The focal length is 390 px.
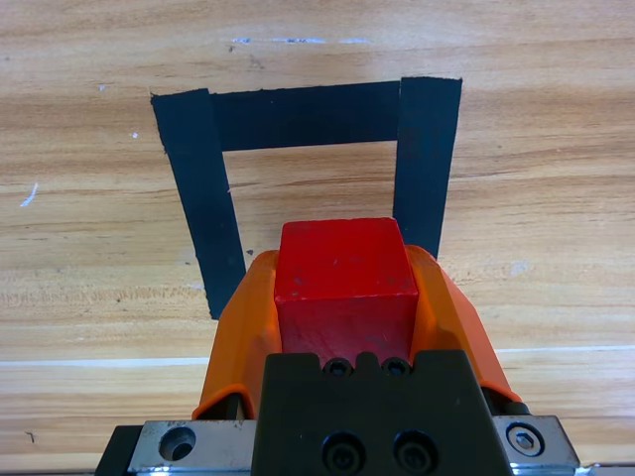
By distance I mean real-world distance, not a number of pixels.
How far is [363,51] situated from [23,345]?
0.216m

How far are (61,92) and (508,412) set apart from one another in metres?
0.161

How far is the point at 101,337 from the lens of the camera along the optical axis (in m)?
0.195

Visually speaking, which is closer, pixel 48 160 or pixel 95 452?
pixel 48 160

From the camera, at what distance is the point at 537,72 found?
12.4 centimetres

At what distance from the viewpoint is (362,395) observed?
7.0cm

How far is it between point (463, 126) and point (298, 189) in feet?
0.206

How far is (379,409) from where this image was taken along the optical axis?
6.8 centimetres

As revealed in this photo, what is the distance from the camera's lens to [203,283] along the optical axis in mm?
174

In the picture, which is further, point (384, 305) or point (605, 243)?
point (605, 243)

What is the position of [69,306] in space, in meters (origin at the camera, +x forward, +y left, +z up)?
(0.184, 0.117, -0.031)

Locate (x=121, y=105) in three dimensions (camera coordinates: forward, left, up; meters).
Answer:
(0.132, 0.066, 0.046)

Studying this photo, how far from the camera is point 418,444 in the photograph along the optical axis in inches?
2.54

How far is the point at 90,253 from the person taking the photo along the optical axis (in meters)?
0.166

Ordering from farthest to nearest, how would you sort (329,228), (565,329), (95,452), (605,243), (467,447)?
1. (95,452)
2. (565,329)
3. (605,243)
4. (329,228)
5. (467,447)

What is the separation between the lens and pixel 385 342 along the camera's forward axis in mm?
122

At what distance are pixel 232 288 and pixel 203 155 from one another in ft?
0.205

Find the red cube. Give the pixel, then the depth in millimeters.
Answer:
[343,289], 114 millimeters
